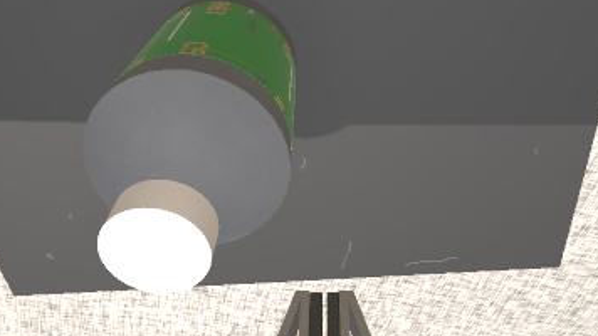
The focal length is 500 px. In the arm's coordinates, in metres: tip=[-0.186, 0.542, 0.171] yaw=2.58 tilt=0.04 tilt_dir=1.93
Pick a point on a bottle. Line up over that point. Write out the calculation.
Bottle: at (194, 141)
Going straight down, the gripper lands at: (314, 24)
Gap right in the picture ≈ -0.036 m
Gap up in the picture ≈ 0.000 m
Picture right, in the arm's axes = (cos(yaw), sin(yaw)) = (cos(2.58), sin(2.58)) = (-0.846, 0.533)
Picture up, in the arm's axes = (-sin(yaw), cos(yaw)) = (-0.533, -0.846)
Move = gap right × picture right + gap up × picture up = -0.036 × (-0.846, 0.533) + 0.000 × (-0.533, -0.846) = (0.030, -0.019) m
New position = tip + move = (-0.186, 0.542) + (0.030, -0.019) = (-0.156, 0.523) m
Distance to move = √(0.030² + (-0.019)²) = 0.036 m
Lined up already (within 0.02 m)? 0.036 ≥ 0.02, so no
